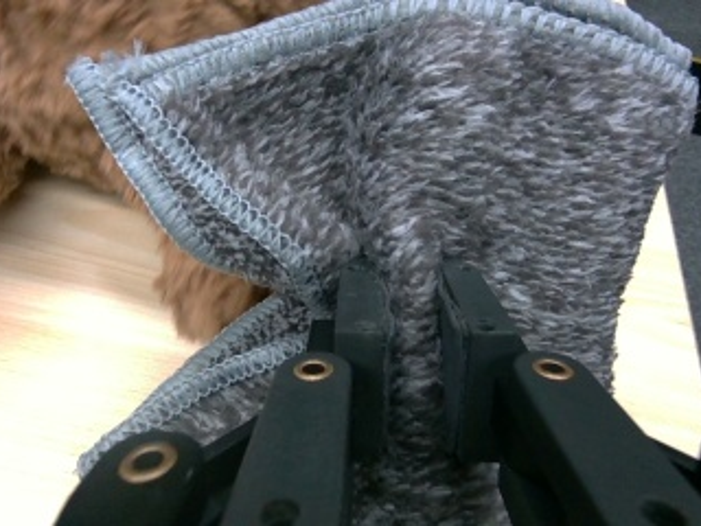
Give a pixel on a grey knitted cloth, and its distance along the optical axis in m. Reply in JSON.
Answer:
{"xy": [415, 165], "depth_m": 0.095}

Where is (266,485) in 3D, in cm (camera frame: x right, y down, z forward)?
(-0.9, 2.3, 5.0)

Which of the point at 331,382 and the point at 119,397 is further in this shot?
the point at 119,397

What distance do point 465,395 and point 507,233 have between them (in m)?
0.04

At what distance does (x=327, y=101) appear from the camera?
0.10 metres

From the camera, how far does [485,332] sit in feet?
0.25

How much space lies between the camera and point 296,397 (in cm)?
6.5

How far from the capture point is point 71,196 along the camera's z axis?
23.4cm

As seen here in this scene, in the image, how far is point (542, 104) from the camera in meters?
0.10

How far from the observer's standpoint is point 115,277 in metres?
0.21

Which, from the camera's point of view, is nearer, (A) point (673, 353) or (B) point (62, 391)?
(B) point (62, 391)

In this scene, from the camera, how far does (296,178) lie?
102 mm

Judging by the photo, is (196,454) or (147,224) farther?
(147,224)

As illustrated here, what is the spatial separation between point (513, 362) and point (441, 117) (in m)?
0.05

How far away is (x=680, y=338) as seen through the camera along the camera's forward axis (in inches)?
8.44

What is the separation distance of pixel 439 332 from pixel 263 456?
0.05 metres

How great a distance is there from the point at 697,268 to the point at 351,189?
124.2cm

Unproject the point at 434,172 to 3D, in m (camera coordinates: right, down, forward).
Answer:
(0.017, -0.018, 0.096)
